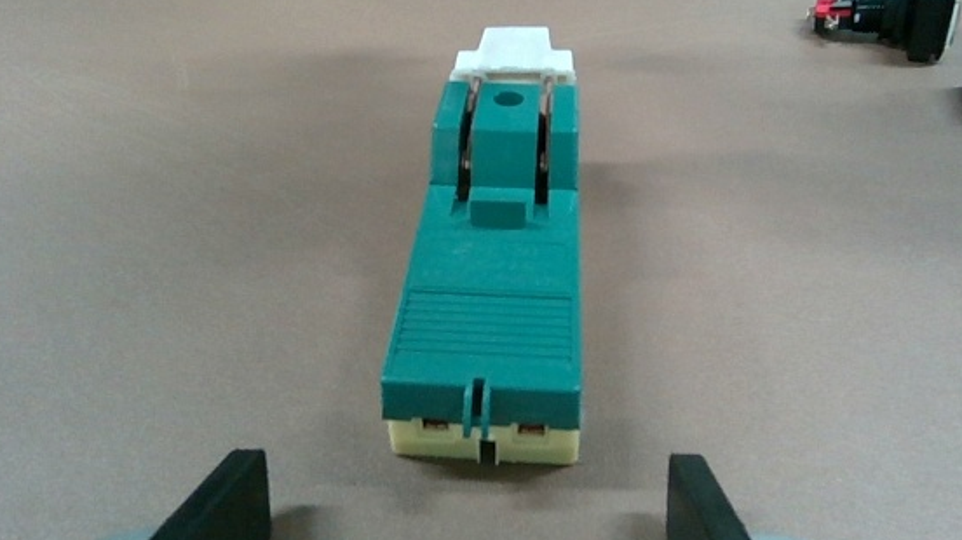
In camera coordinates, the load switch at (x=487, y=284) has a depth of 16.5 cm.
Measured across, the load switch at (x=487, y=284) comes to 4.3 cm.
